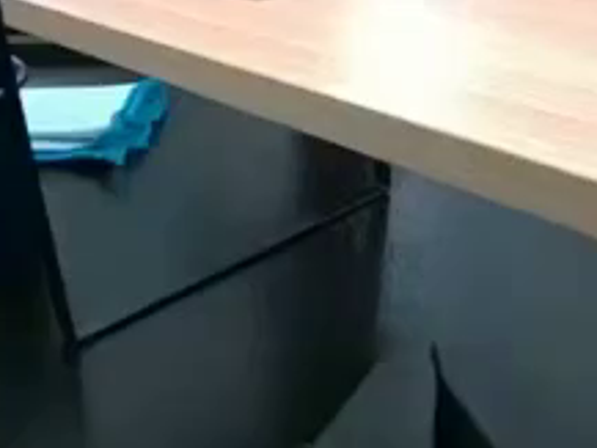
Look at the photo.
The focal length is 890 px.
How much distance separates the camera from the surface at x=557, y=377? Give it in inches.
13.5 inches
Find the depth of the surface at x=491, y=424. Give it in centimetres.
8.0 centimetres
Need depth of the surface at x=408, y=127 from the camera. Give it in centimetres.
20.2 centimetres
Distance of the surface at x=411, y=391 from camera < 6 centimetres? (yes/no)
no
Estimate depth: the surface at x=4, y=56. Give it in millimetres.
328 millimetres
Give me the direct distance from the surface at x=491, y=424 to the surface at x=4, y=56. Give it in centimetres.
28.8 centimetres
